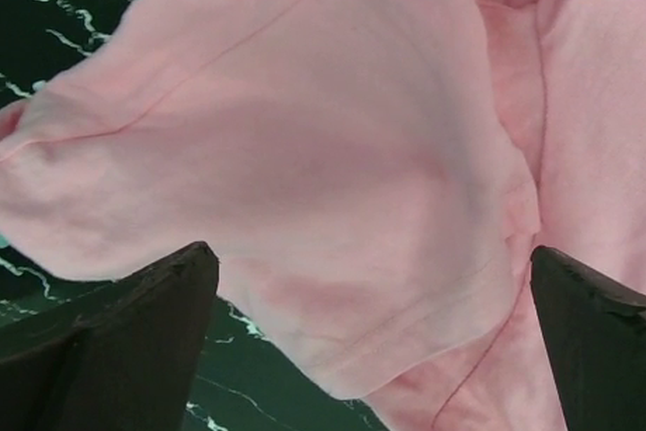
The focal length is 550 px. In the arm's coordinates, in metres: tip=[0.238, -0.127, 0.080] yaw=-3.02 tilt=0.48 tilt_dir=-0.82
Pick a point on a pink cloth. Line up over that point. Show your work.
Pink cloth: at (393, 68)
Where the gripper would land: (418, 179)
Error right in the image ~ -0.009 m
Error up in the image ~ 0.038 m
Image right, in the arm's axes = (cos(yaw), sin(yaw)) = (cos(-3.02), sin(-3.02)) = (-0.993, -0.121)
Image up, in the arm's axes = (-sin(yaw), cos(yaw)) = (0.121, -0.993)
Move = error right * image right + error up * image up = -0.009 * (-0.993, -0.121) + 0.038 * (0.121, -0.993) = (0.014, -0.037) m
Target = tip + move = (0.238, -0.127) + (0.014, -0.037) = (0.252, -0.164) m
Length of the move = sqrt(0.014**2 + (-0.037)**2) = 0.040 m
Already lined up (within 0.02 m)? 0.040 >= 0.02, so no
